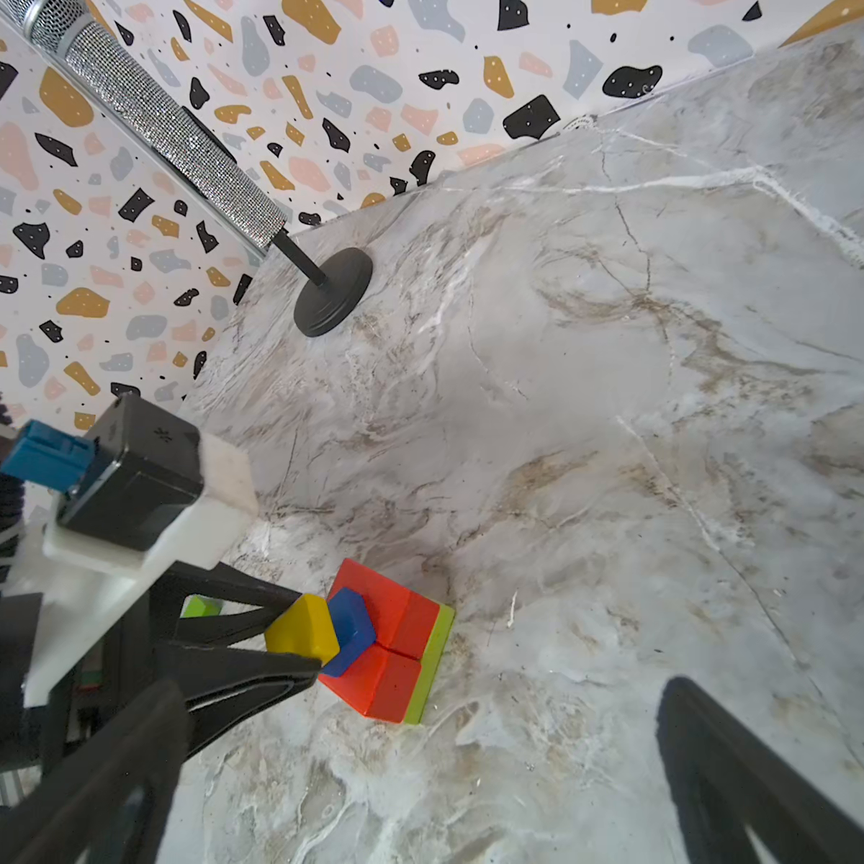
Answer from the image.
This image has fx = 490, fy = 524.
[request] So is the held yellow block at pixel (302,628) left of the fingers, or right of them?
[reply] left
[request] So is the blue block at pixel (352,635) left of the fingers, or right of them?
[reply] left
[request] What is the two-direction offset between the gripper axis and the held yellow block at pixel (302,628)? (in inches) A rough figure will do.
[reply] left 2 inches and down 4 inches
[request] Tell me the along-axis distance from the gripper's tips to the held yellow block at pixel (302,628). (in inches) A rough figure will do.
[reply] 4 inches
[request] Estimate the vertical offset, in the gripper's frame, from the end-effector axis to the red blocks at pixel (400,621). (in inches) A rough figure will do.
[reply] down 4 inches
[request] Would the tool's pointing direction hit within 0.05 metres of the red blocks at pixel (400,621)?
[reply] no
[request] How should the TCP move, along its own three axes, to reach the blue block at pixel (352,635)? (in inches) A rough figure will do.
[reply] left 1 inch, down 4 inches and forward 4 inches
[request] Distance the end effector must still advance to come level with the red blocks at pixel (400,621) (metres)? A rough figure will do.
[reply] 0.12 metres
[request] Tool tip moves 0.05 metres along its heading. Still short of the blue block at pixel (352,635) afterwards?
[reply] yes
